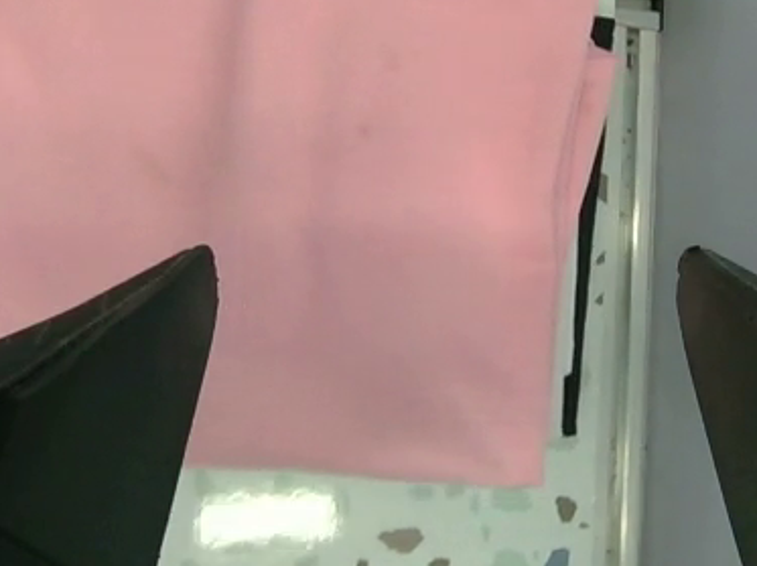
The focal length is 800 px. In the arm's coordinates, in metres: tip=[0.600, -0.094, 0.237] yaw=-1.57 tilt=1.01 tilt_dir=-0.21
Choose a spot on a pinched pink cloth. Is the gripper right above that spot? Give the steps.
Pinched pink cloth: pixel (149, 74)
Where the gripper would land: (318, 261)
Error right in the image ≈ -0.061 m
Error up in the image ≈ 0.065 m
Image right, in the arm's axes = (cos(yaw), sin(yaw)) = (cos(-1.57), sin(-1.57)) = (0.001, -1.000)
Image up, in the arm's axes = (-sin(yaw), cos(yaw)) = (1.000, 0.001)
Move = error right × image right + error up × image up = -0.061 × (0.001, -1.000) + 0.065 × (1.000, 0.001) = (0.065, 0.061) m
Goal = tip + move = (0.600, -0.094) + (0.065, 0.061) = (0.665, -0.033) m
Distance to move = √(0.065² + 0.061²) = 0.089 m
Lined up (within 0.02 m)? 0.089 ≥ 0.02, so no
